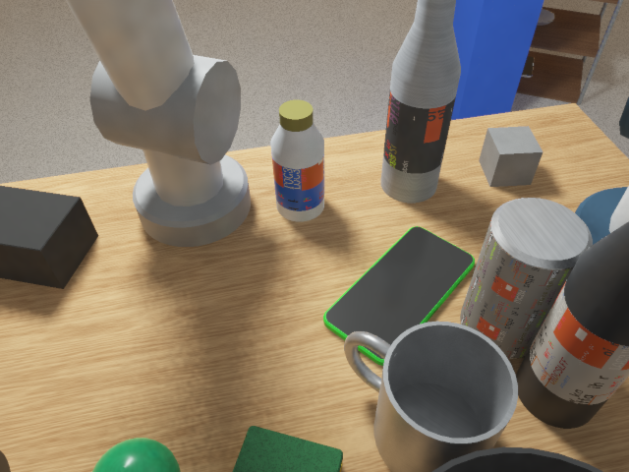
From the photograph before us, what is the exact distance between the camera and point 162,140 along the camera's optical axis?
0.43 m

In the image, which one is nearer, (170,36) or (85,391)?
(170,36)

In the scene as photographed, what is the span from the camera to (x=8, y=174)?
1631 millimetres

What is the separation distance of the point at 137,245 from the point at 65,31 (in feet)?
7.05

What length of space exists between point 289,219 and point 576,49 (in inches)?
63.02

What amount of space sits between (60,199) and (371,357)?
0.31 m

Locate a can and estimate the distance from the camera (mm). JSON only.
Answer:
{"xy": [522, 270], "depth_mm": 346}

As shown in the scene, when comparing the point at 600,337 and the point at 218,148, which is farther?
the point at 218,148

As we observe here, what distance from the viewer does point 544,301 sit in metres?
0.36

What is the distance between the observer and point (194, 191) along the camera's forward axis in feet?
1.61

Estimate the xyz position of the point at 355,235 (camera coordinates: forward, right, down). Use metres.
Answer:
(0.519, 0.040, 0.000)

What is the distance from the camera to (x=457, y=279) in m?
0.47

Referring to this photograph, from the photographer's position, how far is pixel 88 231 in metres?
0.51

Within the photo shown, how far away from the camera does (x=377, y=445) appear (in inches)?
14.78

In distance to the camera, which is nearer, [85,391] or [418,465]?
[418,465]

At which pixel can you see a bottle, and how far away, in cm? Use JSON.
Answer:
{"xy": [298, 163], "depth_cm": 47.8}

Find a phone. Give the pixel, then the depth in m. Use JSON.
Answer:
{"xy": [400, 288], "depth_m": 0.464}

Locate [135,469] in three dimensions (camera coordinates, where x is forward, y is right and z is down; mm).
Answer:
(317, -108, 140)

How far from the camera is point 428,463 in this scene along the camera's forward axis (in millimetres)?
325

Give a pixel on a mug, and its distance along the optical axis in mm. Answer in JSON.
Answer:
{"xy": [435, 393], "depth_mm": 402}

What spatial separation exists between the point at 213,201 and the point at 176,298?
3.89 inches
